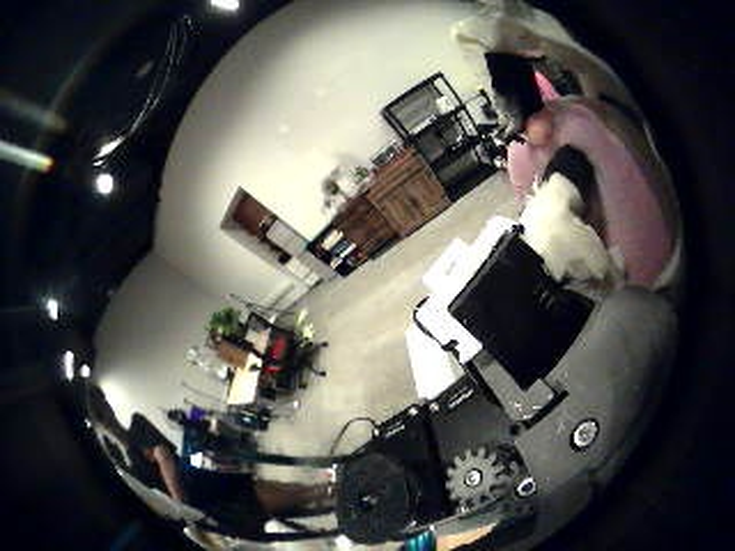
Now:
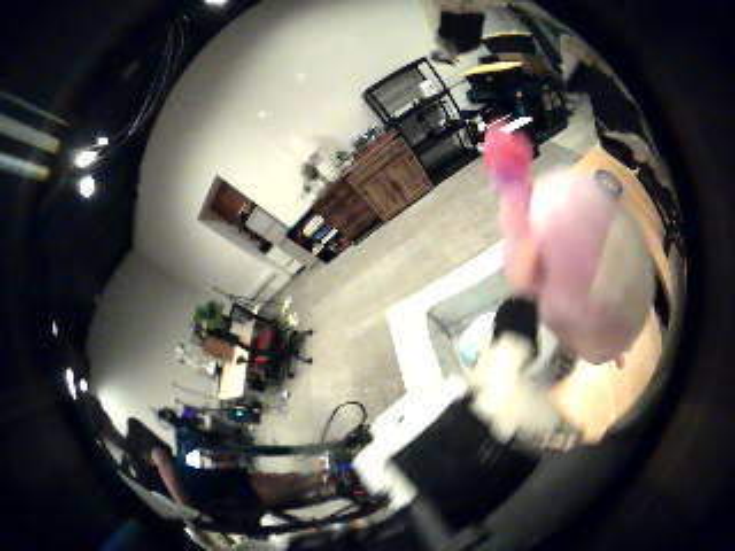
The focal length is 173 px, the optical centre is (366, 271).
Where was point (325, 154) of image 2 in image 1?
[345, 171]
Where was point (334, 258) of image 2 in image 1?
[351, 272]
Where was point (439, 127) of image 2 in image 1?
[456, 143]
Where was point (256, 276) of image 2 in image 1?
[274, 286]
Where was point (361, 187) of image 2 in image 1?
[380, 203]
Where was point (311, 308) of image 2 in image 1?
[327, 321]
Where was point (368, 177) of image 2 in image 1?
[387, 194]
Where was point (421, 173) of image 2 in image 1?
[439, 190]
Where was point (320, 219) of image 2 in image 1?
[339, 233]
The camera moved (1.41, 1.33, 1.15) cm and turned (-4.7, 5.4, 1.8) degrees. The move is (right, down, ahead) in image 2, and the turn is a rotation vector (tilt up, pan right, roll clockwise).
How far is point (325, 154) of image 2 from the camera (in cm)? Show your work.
Match in image 1: (345, 171)
Lens distortion: too large to triangulate
Depth by eye ~ 186.2 cm
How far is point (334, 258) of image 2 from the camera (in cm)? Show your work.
Match in image 1: (351, 272)
Lens distortion: small
Without the rotation = (351, 272) rotated by (4.7, -5.4, -1.8) degrees = (334, 258)
Disparity in x = 334 - 334 = 0 px, too small to triangulate
Depth by eye ~ 272.5 cm
